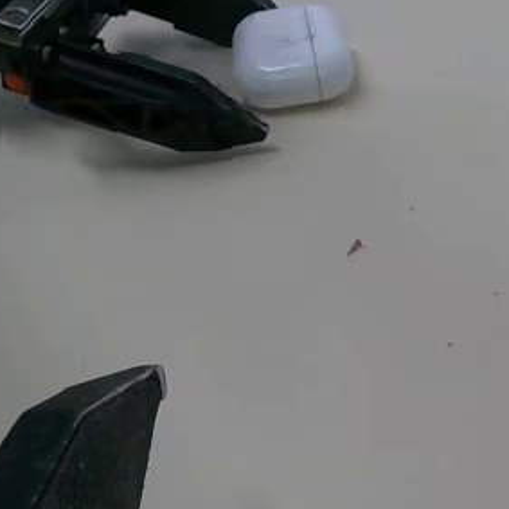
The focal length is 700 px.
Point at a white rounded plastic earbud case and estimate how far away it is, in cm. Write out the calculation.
Pixel: (294, 51)
Edge pixels: (235, 65), (349, 48)
Size in pixels = sqrt((349 - 235)^2 + (65 - 48)^2) = 115 px
Physical size: about 4.0 cm
Depth = focal length * physical size / size in pixels = 700 * 4.0 / 115 = 24.3 cm
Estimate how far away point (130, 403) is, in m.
0.091
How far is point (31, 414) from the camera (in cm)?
7.7
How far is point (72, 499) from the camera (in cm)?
7.0
